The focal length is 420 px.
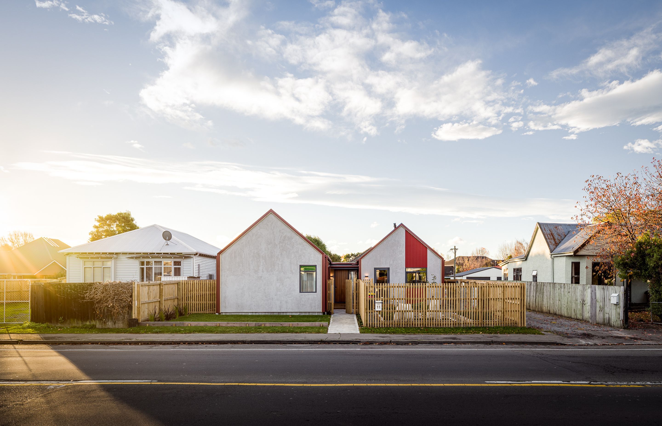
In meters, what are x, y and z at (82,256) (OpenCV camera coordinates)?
(-19.70, 3.48, 33.47)

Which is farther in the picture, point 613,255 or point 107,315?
point 613,255

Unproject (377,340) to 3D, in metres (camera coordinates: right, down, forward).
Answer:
(1.63, 4.45, 14.73)

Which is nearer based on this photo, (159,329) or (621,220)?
(159,329)

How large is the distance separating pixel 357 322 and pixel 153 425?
13330 millimetres

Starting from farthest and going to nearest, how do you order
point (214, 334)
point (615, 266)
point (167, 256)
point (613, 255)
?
point (167, 256) → point (613, 255) → point (615, 266) → point (214, 334)

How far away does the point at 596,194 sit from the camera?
82.9 feet

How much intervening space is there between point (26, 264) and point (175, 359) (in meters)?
46.1

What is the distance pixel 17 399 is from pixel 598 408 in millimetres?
10743

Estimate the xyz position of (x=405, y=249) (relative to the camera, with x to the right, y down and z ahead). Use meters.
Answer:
(4.60, 2.26, 26.14)

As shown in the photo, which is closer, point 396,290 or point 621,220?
point 396,290

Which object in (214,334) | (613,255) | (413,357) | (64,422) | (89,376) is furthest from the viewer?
(613,255)

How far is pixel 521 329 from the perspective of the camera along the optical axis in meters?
17.0

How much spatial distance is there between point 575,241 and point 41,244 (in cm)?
5681

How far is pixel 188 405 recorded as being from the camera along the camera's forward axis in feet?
24.9

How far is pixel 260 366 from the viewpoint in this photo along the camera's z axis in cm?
1077

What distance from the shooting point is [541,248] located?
33094mm

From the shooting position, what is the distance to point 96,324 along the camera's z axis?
18.1 metres

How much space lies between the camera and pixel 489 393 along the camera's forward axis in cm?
831

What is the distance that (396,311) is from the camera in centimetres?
1767

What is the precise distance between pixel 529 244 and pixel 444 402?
31572mm

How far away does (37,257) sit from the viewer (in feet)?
160

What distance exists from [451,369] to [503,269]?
4011cm
